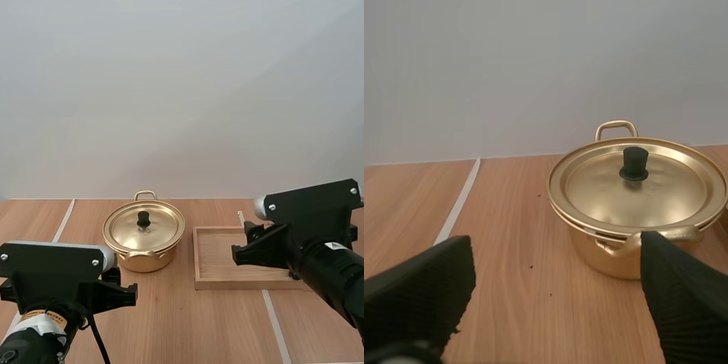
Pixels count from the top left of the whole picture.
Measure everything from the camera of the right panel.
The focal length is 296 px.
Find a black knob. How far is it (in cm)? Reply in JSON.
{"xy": [633, 161], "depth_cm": 26.9}
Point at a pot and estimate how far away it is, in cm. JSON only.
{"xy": [604, 193], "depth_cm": 26.5}
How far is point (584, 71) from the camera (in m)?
0.424
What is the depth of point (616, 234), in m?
0.222
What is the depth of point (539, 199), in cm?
39.0
